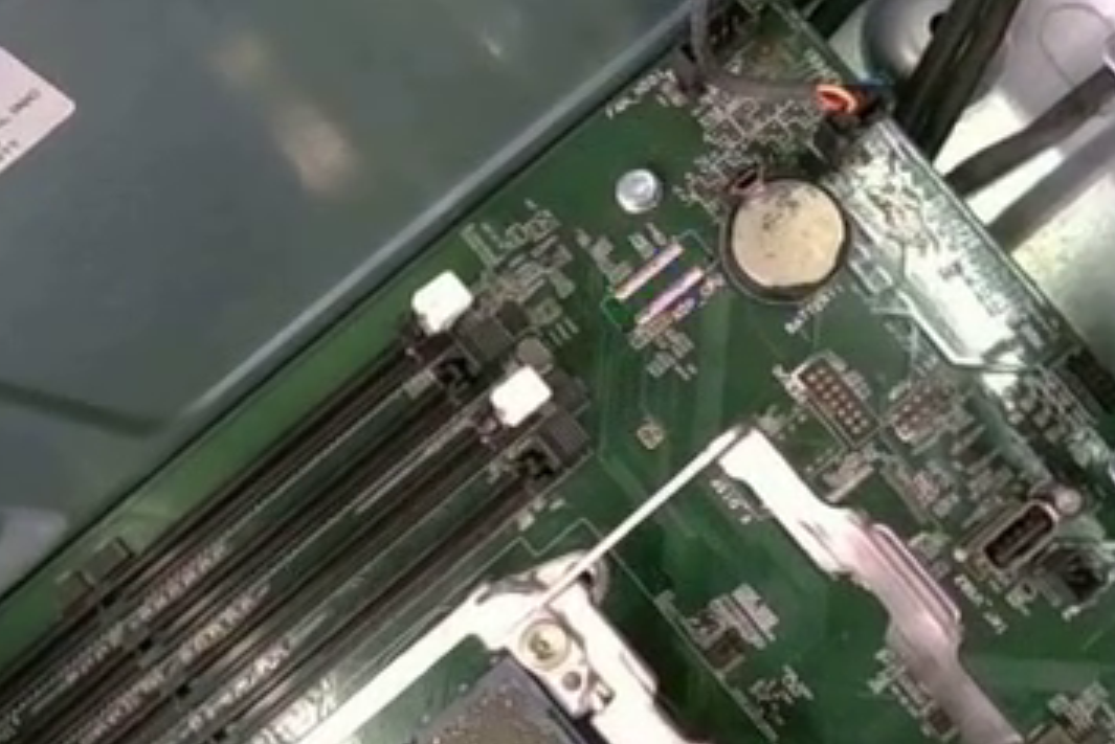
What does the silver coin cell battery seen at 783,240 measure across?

Maybe 0.021 metres.

